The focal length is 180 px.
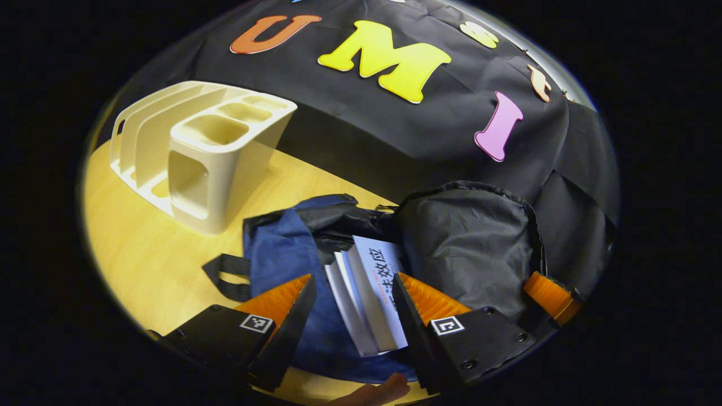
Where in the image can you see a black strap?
(225, 276)

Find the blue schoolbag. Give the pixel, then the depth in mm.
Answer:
(282, 254), 193 mm

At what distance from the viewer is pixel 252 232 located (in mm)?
192

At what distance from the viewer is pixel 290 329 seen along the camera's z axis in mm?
67

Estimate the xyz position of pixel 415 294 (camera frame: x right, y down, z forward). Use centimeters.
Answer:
(3.8, 6.8, 10.2)

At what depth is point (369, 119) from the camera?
44.9cm

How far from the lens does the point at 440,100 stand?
397 mm

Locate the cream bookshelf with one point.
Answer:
(197, 152)

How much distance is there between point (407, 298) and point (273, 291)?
0.089 meters

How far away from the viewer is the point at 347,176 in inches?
21.79

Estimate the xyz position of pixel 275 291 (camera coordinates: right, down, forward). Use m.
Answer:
(-0.057, 0.066, 0.098)

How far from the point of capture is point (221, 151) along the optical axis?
0.391 feet

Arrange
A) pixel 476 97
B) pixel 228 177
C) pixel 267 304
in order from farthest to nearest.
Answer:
1. pixel 476 97
2. pixel 228 177
3. pixel 267 304

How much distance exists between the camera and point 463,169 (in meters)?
0.502

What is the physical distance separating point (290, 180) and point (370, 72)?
41.9 cm

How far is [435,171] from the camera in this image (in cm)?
52.3

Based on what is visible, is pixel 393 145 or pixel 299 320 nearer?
pixel 299 320

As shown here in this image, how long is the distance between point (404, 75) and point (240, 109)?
1.483 ft

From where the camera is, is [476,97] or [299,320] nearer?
[299,320]

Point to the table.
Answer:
(141, 248)

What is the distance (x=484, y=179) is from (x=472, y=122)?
225 millimetres
